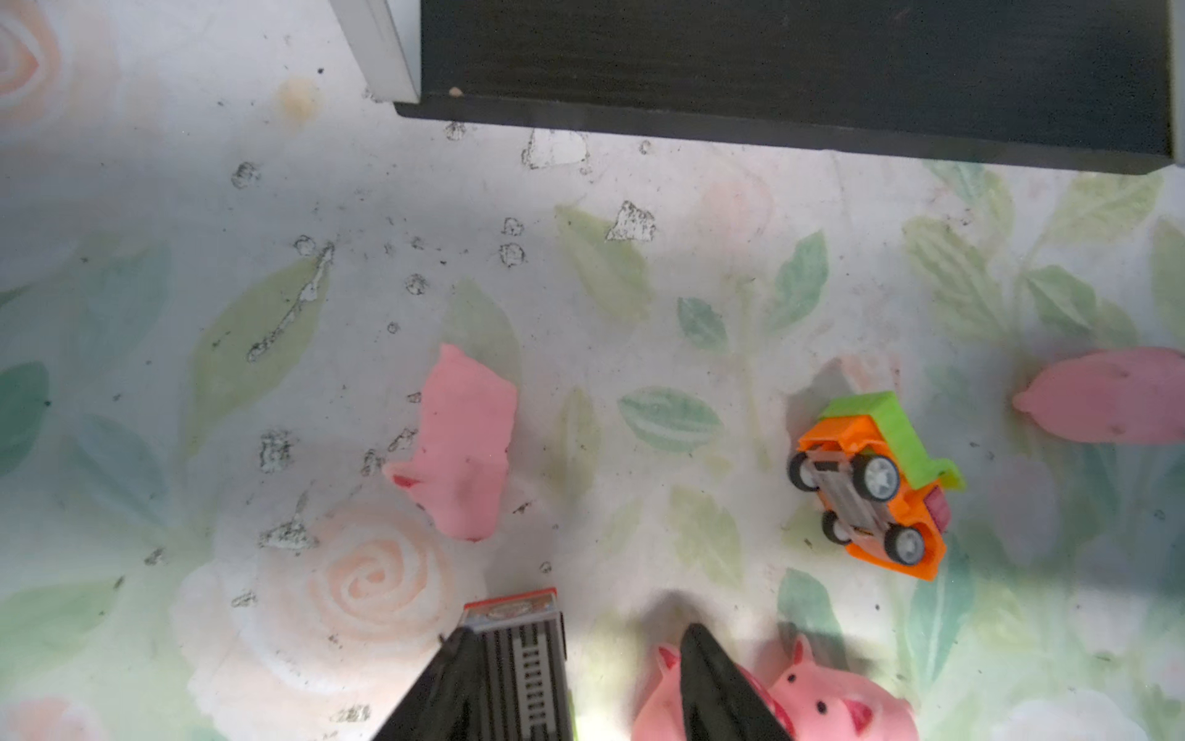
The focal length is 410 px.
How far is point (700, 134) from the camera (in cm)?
13.7
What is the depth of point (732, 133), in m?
0.137
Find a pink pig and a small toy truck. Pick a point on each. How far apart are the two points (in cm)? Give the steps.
Pink pig: pixel (450, 477), depth ≈ 10.1 cm
Small toy truck: pixel (861, 461), depth ≈ 12.1 cm
Offset in the image plane ≈ 11.4 cm
Depth offset = 12.1 - 10.1 = 2.0 cm
Total distance = sqrt(offset in the image plane^2 + depth offset^2) = sqrt(11.4^2 + 2.0^2) = 11.6 cm
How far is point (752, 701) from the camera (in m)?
0.069
